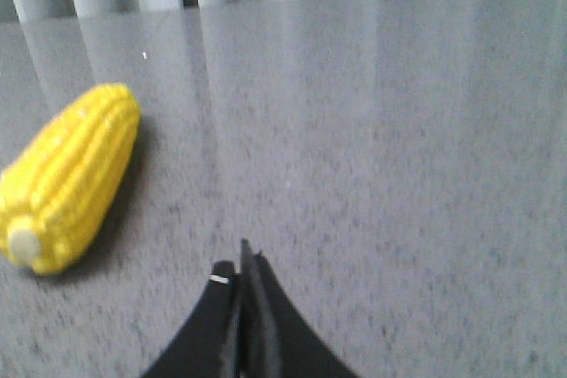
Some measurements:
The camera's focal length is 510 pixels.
1. Does the corn @ (47,202) lie closer than 8 inches to the tips of the claw? True or false?
True
